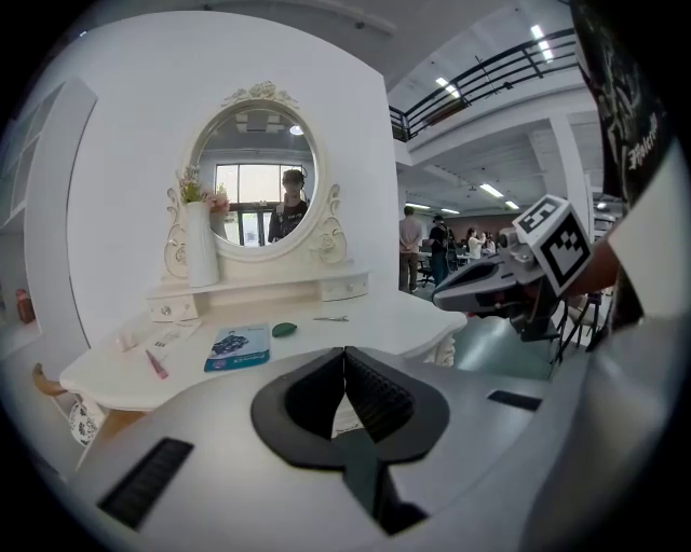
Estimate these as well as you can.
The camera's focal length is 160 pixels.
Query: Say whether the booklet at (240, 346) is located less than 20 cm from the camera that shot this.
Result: no
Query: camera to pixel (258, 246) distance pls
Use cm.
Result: Approximately 52.2 cm.
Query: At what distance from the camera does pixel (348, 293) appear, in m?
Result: Close to 0.538 m.
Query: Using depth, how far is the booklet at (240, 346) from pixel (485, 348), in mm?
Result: Estimated: 1905 mm.
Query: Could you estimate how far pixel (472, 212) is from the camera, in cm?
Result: The depth is 476.7 cm.
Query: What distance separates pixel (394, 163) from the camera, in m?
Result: Roughly 0.735 m from the viewpoint.
